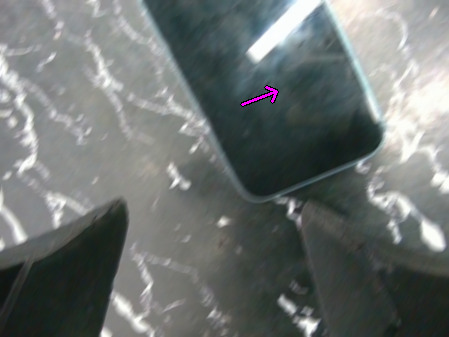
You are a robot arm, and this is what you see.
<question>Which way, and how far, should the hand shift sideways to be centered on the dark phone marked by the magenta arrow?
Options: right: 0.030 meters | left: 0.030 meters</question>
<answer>right: 0.030 meters</answer>
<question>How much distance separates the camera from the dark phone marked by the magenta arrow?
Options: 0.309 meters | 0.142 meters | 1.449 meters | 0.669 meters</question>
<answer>0.142 meters</answer>
